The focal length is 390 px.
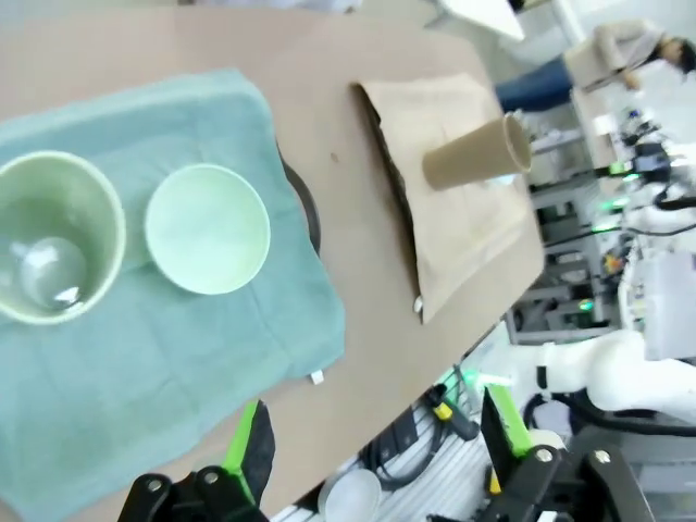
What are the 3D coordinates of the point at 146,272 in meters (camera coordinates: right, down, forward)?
(-0.181, 0.005, 0.326)

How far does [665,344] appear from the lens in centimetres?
175.8

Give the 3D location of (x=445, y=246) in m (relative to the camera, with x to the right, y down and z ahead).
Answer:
(0.153, -0.032, 0.609)

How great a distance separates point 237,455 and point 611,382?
0.746m

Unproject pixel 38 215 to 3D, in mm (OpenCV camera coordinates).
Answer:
(-214, -35, 213)

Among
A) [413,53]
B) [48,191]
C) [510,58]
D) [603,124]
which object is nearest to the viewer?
[48,191]

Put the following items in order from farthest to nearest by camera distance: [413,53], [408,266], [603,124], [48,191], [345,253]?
[603,124]
[413,53]
[408,266]
[345,253]
[48,191]

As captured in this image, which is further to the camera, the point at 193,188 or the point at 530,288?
the point at 530,288

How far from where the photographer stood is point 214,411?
0.329 m

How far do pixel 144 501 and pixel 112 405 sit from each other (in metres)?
0.266

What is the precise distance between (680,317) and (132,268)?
2607mm

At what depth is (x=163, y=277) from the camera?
0.334 m

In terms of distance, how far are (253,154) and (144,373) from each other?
247 mm

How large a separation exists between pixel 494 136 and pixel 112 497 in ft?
1.979

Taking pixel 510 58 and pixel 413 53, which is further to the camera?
pixel 510 58

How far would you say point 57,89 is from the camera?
0.280 meters

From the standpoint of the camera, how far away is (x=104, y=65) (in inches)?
12.36

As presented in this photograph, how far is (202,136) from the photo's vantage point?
1.224 ft

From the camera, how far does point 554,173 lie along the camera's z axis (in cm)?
351.0

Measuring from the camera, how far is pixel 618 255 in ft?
6.684

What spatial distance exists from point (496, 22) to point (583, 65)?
111.7 cm

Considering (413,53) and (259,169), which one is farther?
(413,53)

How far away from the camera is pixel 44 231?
24.7 centimetres
